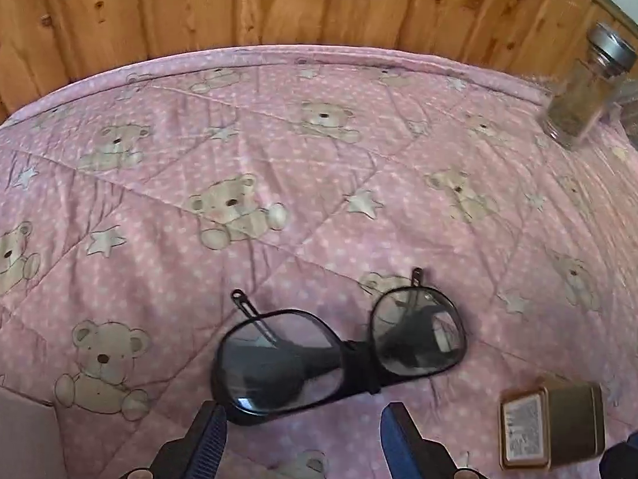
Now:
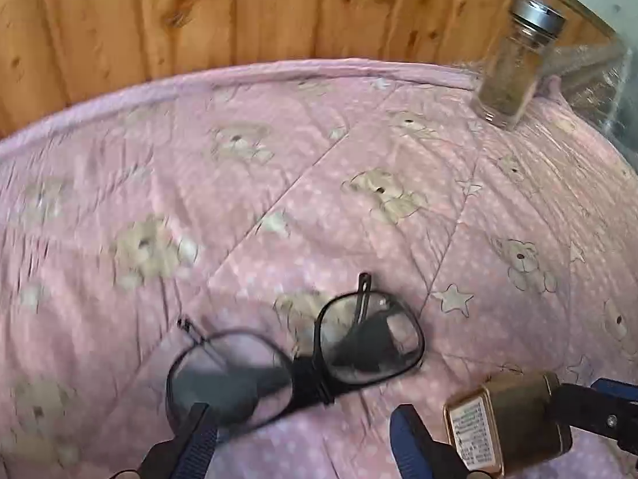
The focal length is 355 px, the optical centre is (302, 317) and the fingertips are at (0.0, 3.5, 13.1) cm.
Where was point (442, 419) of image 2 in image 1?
[495, 410]
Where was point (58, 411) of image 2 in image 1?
[127, 359]
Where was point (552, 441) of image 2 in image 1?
[587, 443]
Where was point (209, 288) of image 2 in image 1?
[298, 257]
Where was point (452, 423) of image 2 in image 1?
[505, 415]
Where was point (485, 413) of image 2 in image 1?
[541, 410]
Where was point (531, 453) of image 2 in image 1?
[564, 453]
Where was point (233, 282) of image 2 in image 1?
[322, 255]
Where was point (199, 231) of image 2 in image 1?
[289, 200]
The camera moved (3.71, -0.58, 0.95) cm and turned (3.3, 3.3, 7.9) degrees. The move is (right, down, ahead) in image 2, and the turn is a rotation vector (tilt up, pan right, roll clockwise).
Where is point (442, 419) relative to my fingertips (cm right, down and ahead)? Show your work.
Match in image 1: (495, 410)
Lens distortion: too large to triangulate
Estimated depth ≈ 18.5 cm
Right of the camera ≈ 7.9 cm
Down from the camera ≈ 5.8 cm
From the fingertips = (right, down, depth) − fingertips = (7.9, 5.8, 18.5) − (0.0, 3.5, 13.1) = (7.9, 2.3, 5.4) cm
Between the fingers? no
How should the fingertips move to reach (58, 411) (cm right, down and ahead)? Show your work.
Match in image 1: (127, 359)
Lens distortion: too large to triangulate
Estimated depth ≈ 16.5 cm
Right of the camera ≈ -14.2 cm
Down from the camera ≈ 5.5 cm
From the fingertips = (right, down, depth) − fingertips = (-14.2, 5.5, 16.5) − (0.0, 3.5, 13.1) = (-14.2, 2.0, 3.4) cm
Between the fingers? no
